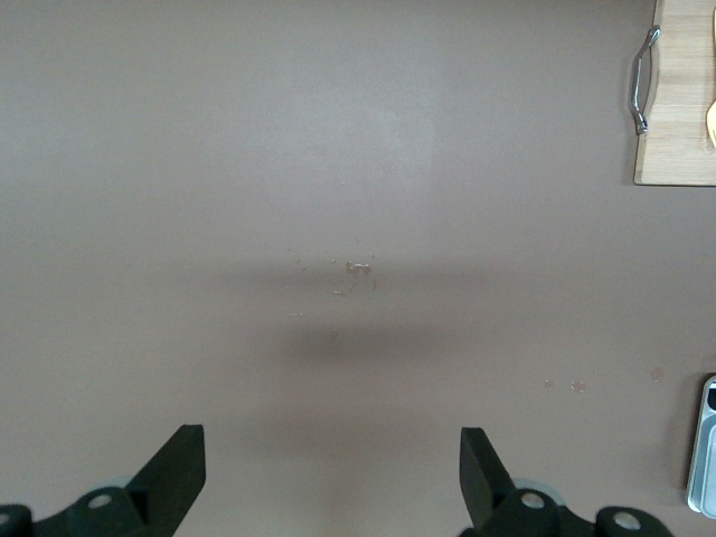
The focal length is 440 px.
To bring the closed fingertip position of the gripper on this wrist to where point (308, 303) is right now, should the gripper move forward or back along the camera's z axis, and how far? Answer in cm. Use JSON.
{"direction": "forward", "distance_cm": 40.7}

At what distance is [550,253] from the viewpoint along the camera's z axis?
55.3cm

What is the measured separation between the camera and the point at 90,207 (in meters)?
0.551

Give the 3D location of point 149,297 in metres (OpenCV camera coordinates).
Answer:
(-0.282, 0.031, 0.573)

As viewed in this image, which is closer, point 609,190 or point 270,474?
point 609,190

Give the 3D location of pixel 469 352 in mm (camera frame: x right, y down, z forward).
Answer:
(145, 107, 581)

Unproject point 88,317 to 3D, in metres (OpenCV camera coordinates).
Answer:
(-0.367, 0.059, 0.579)

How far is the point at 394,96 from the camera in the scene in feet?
1.702

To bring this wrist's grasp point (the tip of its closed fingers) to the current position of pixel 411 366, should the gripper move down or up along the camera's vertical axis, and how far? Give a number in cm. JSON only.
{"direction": "down", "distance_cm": 6.3}

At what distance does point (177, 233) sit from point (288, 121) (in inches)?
7.91

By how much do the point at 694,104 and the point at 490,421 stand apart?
0.465 meters

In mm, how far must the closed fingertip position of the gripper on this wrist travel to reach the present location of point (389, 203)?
411

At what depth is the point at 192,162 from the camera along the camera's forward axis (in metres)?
0.538

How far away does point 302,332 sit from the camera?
1.900 ft

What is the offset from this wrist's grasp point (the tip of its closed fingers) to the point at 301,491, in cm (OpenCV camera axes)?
(-7.7, 25.5, 46.2)

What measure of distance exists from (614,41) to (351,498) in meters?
0.685

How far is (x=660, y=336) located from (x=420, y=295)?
32.6 centimetres

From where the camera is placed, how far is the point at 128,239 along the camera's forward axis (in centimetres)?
55.8

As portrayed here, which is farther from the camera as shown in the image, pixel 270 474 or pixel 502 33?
pixel 270 474

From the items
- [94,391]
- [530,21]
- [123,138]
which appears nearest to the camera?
[530,21]

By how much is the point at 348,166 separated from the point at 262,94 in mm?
134

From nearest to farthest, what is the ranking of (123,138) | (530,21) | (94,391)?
(530,21), (123,138), (94,391)

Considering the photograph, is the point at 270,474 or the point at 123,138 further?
the point at 270,474

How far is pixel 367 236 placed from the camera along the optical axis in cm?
55.3

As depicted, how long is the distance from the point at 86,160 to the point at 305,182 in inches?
10.91

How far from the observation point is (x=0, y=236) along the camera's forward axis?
0.560 meters

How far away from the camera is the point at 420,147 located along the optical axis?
530 mm
